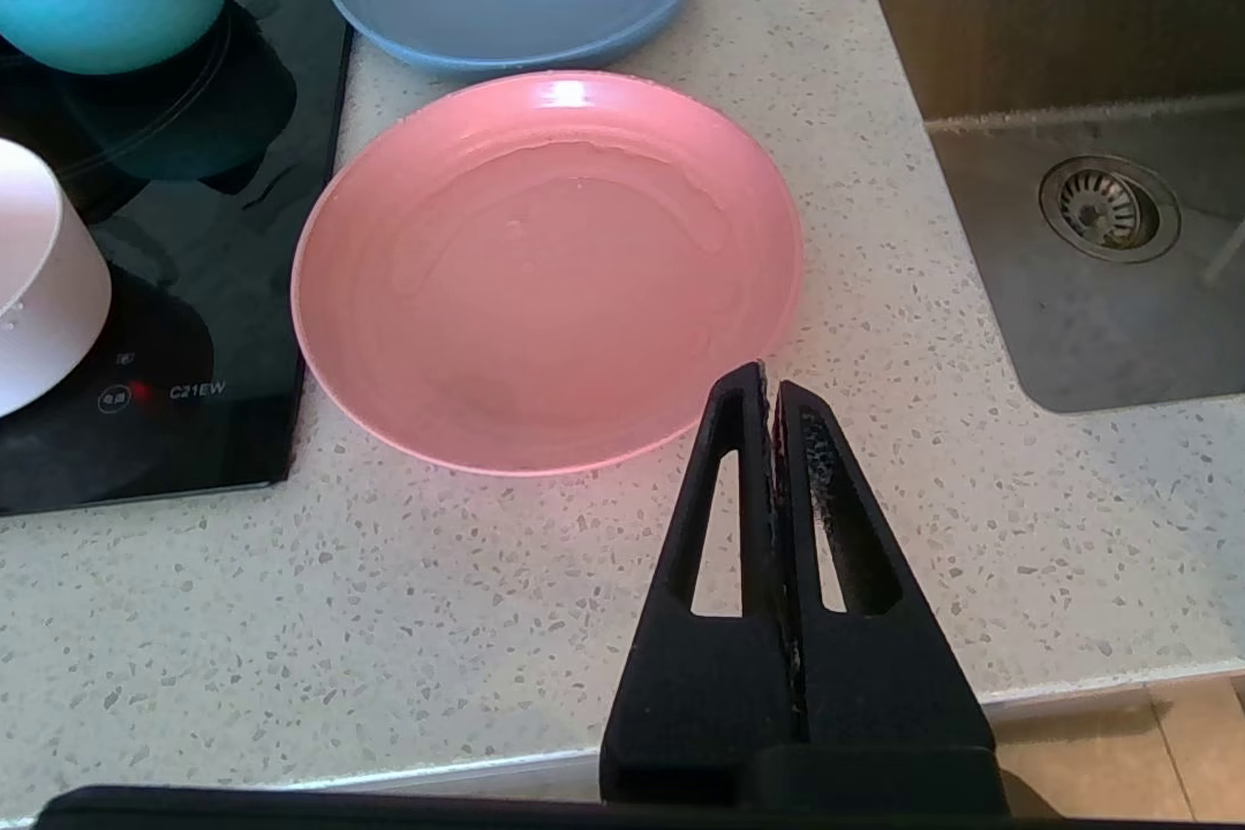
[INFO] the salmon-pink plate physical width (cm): 20.3
